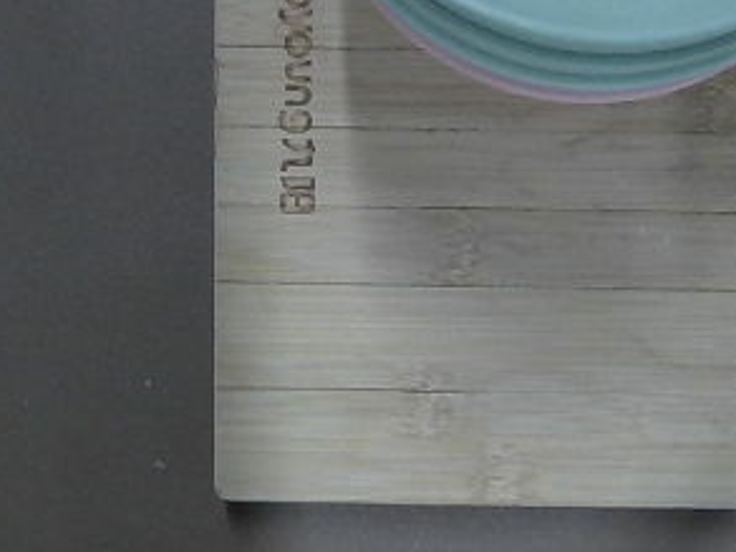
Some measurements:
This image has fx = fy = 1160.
Question: Need depth of pixel x=490, y=240 from the camera. (Unit: centimetres) A rough figure will do.
Answer: It's roughly 33 cm from the lens.

Question: Need depth of pixel x=349, y=253 from the camera. (Unit: centimetres) A rough figure will do.
Answer: 34 cm.

Question: how far is it pixel x=553, y=394 to pixel x=349, y=253
(Unit: centimetres) A rough figure will do.
Answer: Just about 7 cm.

Question: How far does the camera sit from pixel x=99, y=250? (Unit: centimetres) A rough figure will do.
Answer: Pixel x=99, y=250 sits about 36 cm away.

Question: Range to pixel x=472, y=444? (Unit: centimetres) A rough figure will do.
Answer: It's roughly 33 cm from the lens.

